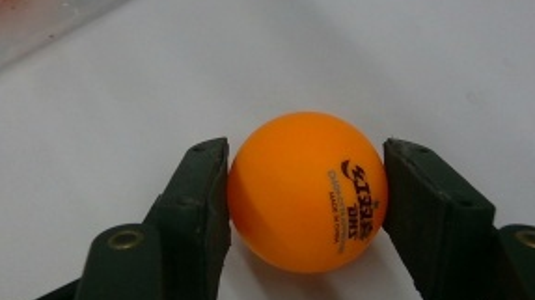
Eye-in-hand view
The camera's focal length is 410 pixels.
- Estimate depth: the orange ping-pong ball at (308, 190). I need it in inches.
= 2.9
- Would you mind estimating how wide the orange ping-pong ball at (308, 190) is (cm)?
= 3.3
